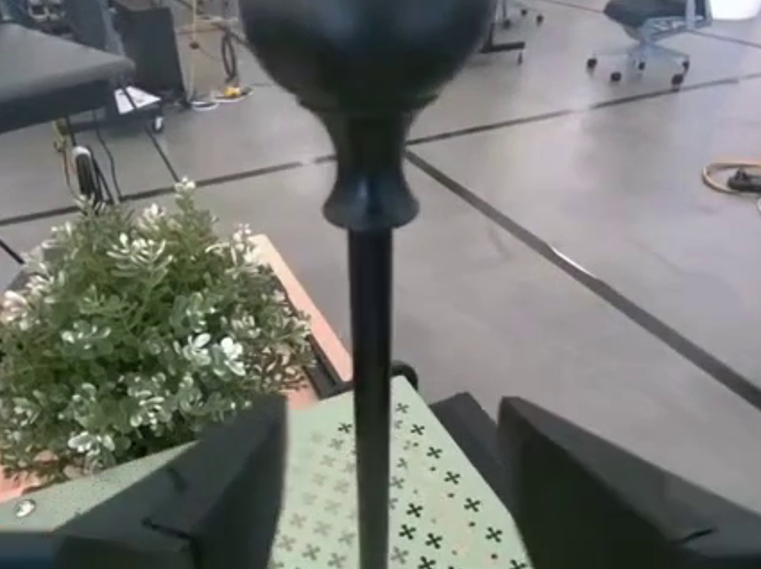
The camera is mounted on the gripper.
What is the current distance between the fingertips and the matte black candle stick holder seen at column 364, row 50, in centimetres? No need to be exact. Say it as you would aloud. seven centimetres
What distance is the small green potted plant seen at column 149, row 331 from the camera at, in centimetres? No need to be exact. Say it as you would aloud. twenty-nine centimetres
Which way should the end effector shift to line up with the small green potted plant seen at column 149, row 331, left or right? left
